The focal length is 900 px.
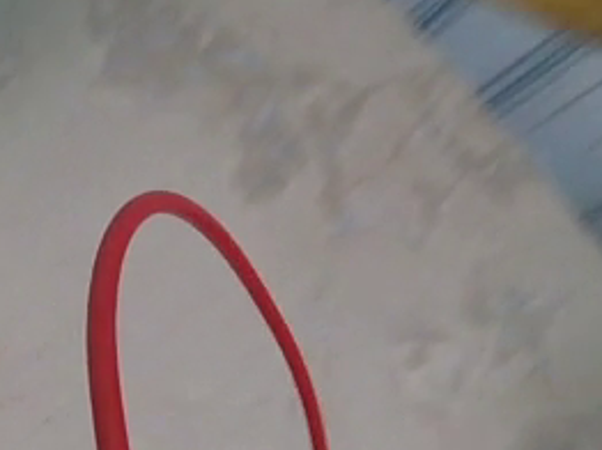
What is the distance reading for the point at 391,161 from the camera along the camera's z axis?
1.720 feet

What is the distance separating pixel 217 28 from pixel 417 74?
150mm

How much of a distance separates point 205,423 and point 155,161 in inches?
4.91

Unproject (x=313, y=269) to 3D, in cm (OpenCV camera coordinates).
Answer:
(0.5, 2.2, 44.7)

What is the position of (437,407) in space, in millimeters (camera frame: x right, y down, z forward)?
(65, 89, 455)

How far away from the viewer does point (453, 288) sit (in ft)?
1.657

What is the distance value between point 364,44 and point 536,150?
0.597 feet

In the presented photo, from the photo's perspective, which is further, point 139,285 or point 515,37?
point 515,37

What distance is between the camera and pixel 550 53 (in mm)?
646

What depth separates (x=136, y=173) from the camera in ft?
1.329

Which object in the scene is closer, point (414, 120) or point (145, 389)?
point (145, 389)

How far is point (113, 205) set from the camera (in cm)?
38.8

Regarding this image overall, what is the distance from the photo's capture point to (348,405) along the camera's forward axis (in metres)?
0.419

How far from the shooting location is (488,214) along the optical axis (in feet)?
1.828

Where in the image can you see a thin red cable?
(111, 384)

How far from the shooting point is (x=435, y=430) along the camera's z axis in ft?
1.464

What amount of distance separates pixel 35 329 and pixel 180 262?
81mm

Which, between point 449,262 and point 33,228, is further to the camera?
point 449,262
